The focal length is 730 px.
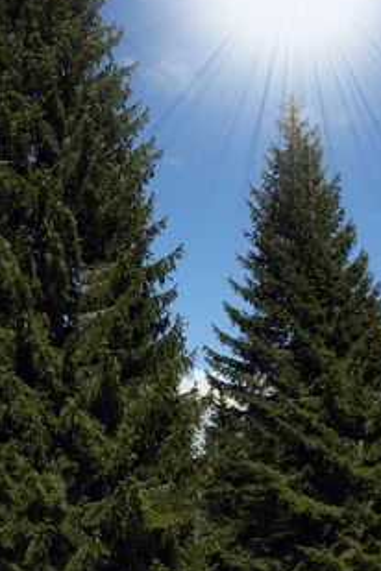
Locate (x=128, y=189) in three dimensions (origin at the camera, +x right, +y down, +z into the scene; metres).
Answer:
(-1.04, -1.60, 12.18)

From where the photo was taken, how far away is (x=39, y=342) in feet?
34.1

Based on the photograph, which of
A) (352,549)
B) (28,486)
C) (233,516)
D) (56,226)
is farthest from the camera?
(233,516)

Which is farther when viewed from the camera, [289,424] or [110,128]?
[289,424]

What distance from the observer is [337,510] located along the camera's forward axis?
47.3ft

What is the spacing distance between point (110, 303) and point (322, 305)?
6699 mm

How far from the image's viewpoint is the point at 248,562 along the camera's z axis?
15.3 metres

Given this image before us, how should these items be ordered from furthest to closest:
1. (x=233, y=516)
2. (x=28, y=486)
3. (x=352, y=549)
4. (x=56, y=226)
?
(x=233, y=516)
(x=352, y=549)
(x=56, y=226)
(x=28, y=486)

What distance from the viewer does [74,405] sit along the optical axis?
10199 millimetres

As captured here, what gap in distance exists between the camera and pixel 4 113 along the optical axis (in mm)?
11849

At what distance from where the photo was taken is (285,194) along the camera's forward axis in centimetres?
2085

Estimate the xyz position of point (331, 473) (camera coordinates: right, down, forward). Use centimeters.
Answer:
(298, 398, 1533)

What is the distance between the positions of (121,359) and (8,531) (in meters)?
3.09

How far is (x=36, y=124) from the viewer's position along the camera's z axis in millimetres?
11981

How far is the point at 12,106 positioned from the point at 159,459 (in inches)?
247

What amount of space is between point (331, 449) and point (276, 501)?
2.08 m

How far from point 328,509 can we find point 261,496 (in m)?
2.26

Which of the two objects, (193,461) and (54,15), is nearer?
(193,461)

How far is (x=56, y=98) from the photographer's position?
1219 cm

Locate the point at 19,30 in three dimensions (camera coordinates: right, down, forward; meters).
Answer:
(-3.05, -4.53, 12.94)

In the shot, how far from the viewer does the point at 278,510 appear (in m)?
16.3

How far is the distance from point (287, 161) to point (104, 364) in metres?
13.0
